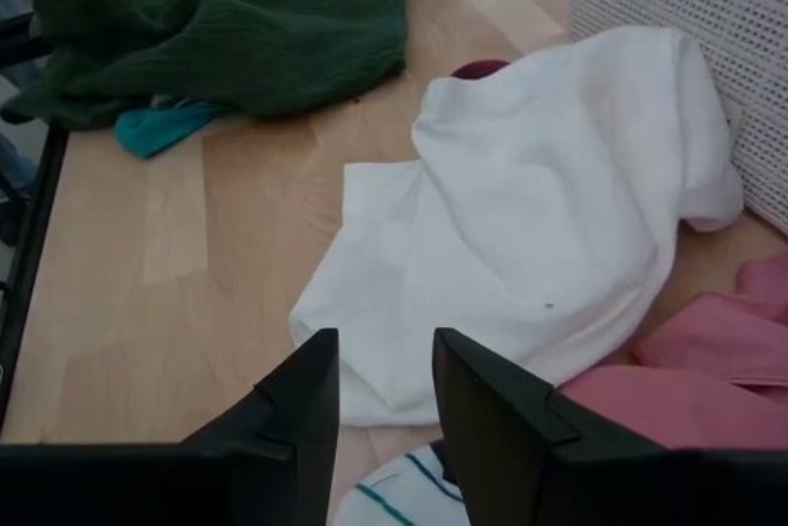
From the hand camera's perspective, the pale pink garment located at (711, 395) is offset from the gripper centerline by 5 cm down.
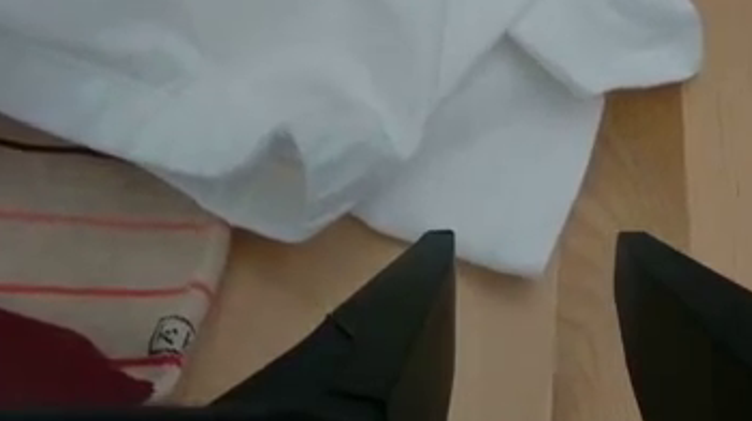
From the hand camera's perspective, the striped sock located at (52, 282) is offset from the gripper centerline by 4 cm down.
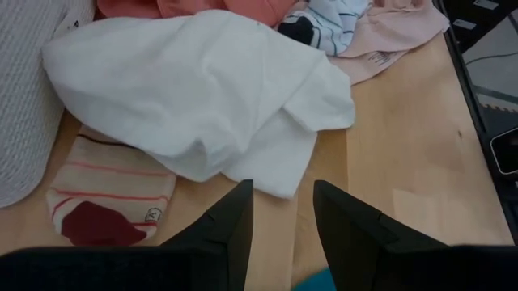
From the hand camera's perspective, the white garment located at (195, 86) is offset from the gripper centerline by 3 cm up.
